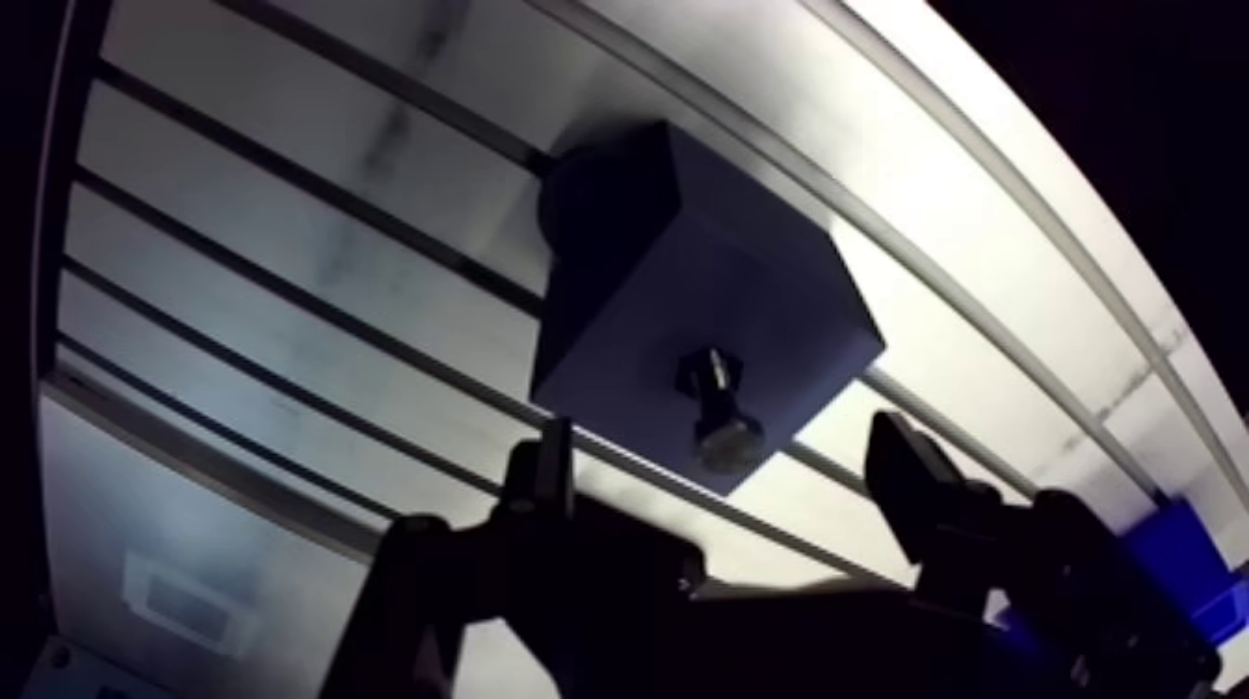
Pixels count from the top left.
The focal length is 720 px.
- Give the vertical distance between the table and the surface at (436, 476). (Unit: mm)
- 0 mm.
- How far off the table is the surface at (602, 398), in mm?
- 71 mm.
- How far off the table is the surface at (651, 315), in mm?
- 70 mm.
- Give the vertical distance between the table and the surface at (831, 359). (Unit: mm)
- 70 mm.
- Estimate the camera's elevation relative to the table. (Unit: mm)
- 227 mm.
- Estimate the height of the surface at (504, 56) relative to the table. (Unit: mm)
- 0 mm.
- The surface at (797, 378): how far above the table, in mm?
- 70 mm.
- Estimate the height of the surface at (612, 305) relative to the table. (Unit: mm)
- 70 mm.
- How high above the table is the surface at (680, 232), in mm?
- 69 mm.
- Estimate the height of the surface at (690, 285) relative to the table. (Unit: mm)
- 70 mm.
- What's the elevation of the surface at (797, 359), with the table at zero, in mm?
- 70 mm.
